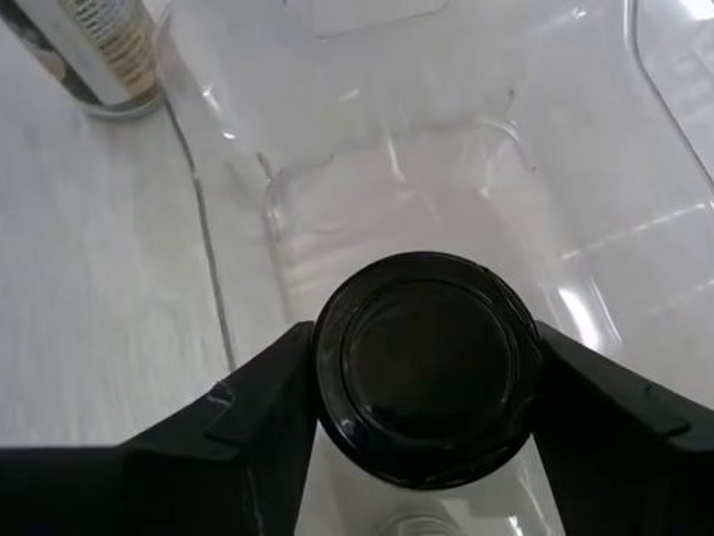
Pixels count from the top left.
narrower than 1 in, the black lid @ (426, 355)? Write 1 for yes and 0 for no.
0
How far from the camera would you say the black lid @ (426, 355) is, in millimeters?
About 91 mm from the camera.
